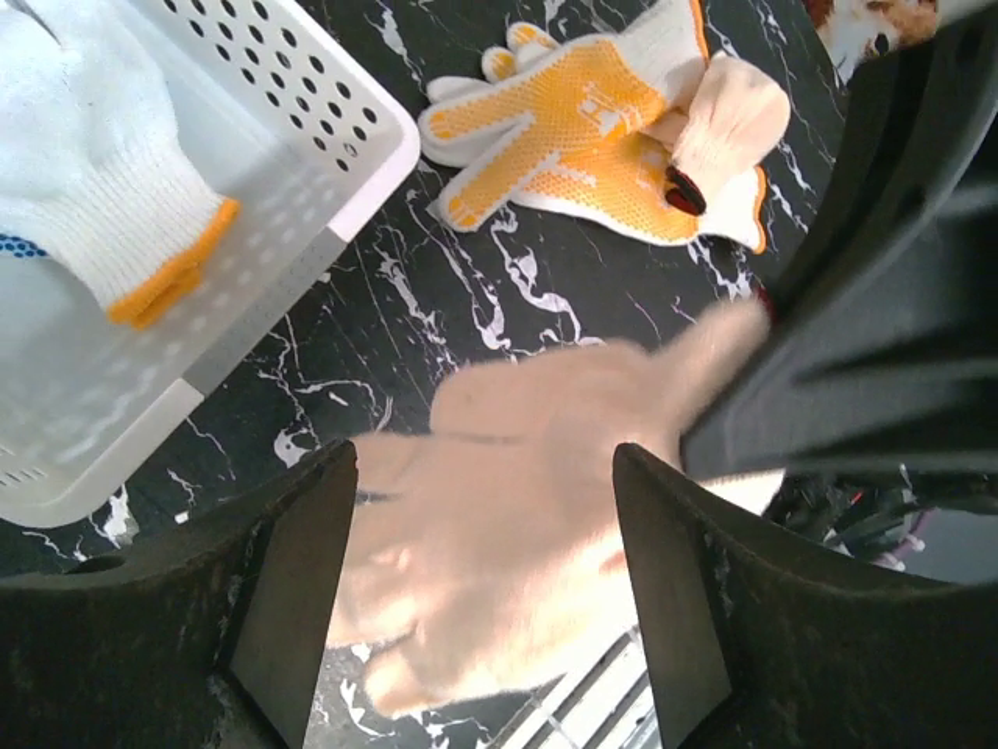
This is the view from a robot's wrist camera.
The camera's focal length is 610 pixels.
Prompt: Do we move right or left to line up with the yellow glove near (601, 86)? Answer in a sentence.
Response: That's right.

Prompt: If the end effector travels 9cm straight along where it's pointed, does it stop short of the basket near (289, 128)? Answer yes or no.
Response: Yes.

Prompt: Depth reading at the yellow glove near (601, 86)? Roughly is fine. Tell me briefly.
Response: Roughly 39cm.

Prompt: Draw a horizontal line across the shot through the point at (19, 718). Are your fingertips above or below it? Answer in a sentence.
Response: In the shot, the fingertips are above the point at (19, 718).

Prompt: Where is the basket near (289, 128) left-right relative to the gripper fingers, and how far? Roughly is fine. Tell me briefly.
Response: 10cm to the left, roughly.

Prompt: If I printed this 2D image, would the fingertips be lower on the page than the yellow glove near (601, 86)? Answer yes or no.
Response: Yes.

